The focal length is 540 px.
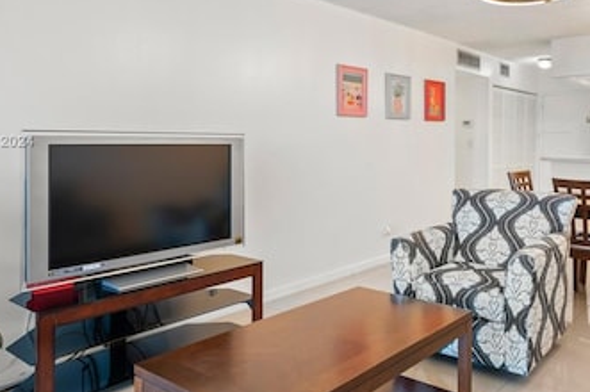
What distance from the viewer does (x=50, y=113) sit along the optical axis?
298 cm

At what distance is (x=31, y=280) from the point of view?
2.55m

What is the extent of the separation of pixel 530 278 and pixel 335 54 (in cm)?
263

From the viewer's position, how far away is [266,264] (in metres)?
4.08

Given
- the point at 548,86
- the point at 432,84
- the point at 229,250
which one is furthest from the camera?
the point at 548,86

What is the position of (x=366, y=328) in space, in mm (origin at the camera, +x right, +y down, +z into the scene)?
(294, 521, 2204)

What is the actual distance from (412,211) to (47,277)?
366cm

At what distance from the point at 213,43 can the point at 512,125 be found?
499cm

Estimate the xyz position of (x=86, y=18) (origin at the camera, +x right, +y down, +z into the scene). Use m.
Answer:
(-1.10, -0.97, 3.05)

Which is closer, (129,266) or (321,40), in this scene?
(129,266)

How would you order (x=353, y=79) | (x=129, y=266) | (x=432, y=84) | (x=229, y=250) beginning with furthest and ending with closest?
1. (x=432, y=84)
2. (x=353, y=79)
3. (x=229, y=250)
4. (x=129, y=266)

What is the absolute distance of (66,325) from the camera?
2796mm

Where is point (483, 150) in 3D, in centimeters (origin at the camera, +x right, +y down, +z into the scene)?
(244, -58, 671)

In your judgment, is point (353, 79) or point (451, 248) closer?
point (451, 248)

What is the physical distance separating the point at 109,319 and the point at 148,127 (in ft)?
3.58

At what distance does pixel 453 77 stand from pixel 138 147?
411 centimetres

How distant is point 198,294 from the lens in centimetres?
338

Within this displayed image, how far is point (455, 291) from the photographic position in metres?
2.78

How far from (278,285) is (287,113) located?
1290 mm

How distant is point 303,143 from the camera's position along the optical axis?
4.26 meters

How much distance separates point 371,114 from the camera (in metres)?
4.86

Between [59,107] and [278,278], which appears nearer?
[59,107]

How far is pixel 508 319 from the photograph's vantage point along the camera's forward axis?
2.58 m
